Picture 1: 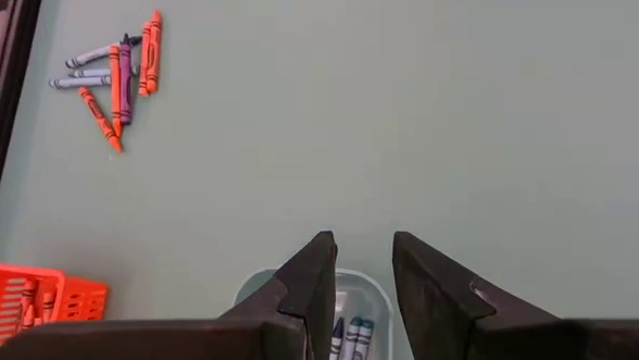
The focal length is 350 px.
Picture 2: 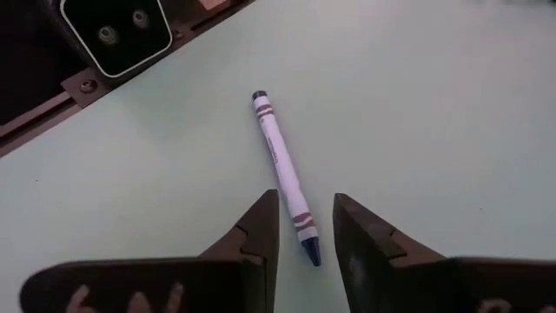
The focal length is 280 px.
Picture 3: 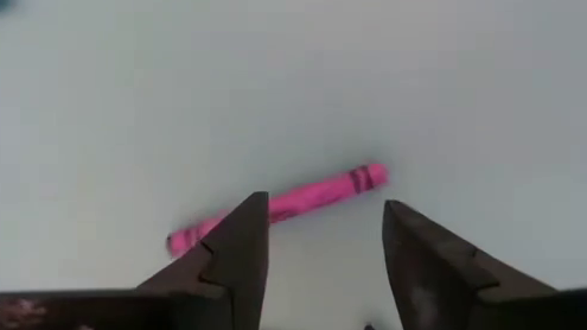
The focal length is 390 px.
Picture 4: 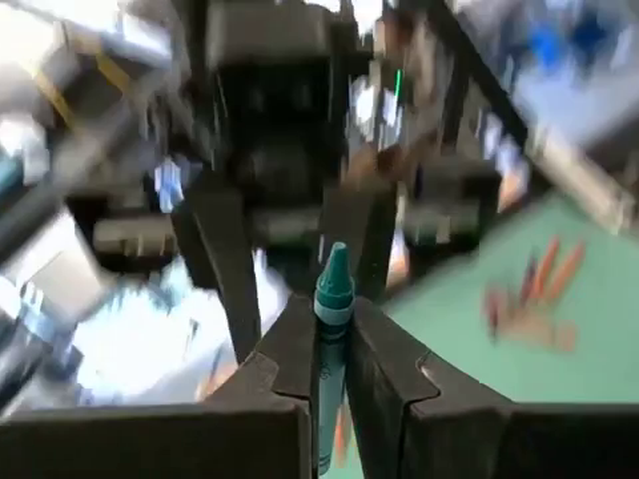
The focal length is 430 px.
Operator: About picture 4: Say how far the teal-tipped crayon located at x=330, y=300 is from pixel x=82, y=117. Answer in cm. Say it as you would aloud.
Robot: three hundred seventy centimetres
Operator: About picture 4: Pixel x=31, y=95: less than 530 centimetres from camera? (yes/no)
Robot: yes
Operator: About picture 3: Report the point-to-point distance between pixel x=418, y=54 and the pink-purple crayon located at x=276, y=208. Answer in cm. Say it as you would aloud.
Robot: seven centimetres
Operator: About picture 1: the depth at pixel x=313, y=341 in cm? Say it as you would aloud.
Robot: six centimetres
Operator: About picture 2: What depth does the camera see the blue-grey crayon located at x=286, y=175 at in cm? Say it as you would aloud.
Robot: thirteen centimetres
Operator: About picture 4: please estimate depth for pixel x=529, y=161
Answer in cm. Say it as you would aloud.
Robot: fifty-nine centimetres
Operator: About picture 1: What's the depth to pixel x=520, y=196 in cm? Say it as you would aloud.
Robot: twenty-six centimetres
